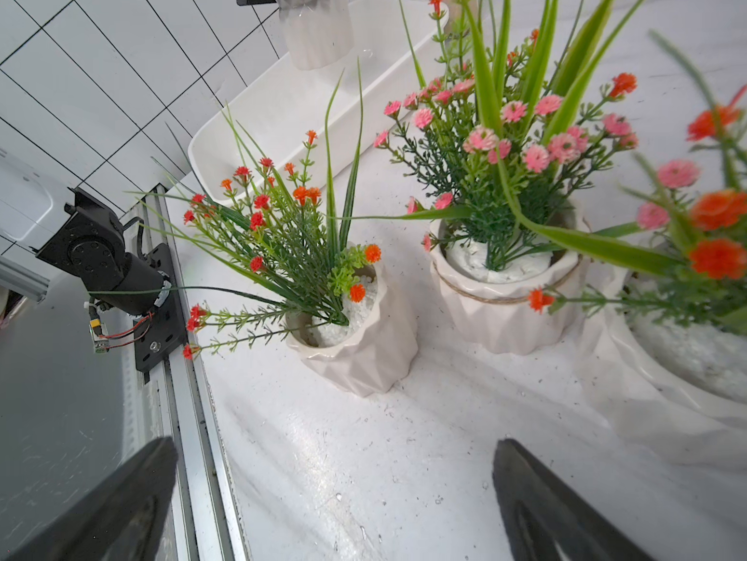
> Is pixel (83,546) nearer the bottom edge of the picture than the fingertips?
Yes
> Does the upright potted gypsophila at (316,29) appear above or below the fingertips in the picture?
Above
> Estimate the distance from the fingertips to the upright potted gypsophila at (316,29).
About 438 millimeters
